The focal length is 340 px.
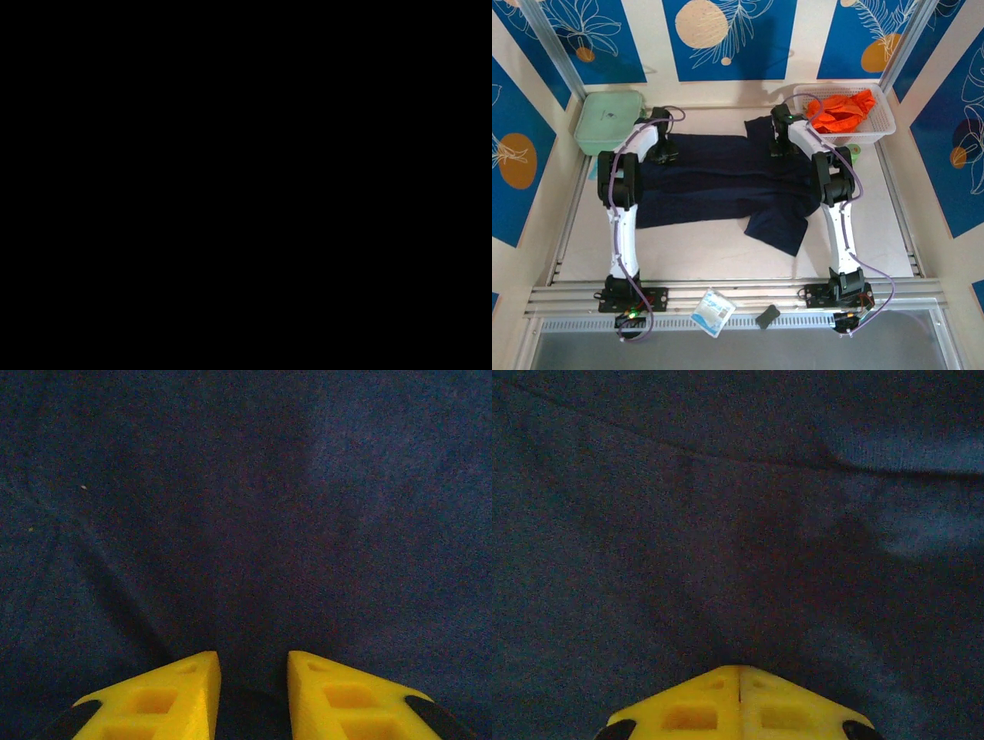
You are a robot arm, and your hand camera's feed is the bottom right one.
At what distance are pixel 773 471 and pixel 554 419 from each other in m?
0.054

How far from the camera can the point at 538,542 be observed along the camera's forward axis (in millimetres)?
85

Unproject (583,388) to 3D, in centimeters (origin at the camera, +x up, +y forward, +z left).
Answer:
(3.9, 7.9, 3.6)

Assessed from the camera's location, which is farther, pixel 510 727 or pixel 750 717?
pixel 510 727

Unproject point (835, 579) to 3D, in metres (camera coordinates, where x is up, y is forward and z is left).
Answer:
(-0.006, 0.085, -0.025)

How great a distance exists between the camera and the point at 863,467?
0.081m

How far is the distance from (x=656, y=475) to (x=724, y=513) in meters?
0.019

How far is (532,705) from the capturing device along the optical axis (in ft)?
0.310

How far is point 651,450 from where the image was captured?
8.1 cm

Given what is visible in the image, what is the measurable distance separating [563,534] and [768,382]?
0.204 ft

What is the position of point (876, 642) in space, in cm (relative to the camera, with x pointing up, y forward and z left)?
(-2.3, 8.8, -3.6)

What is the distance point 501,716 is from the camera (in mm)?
95

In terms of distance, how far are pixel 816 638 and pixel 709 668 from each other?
3.0cm

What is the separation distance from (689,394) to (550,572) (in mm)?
57

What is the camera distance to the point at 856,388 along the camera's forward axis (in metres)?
0.078

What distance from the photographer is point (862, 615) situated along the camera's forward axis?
0.087 meters

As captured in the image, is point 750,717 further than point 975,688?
No

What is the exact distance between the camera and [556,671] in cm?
9.2

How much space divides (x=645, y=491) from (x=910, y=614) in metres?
0.074

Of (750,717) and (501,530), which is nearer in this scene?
(750,717)

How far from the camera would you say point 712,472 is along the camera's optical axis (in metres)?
0.081
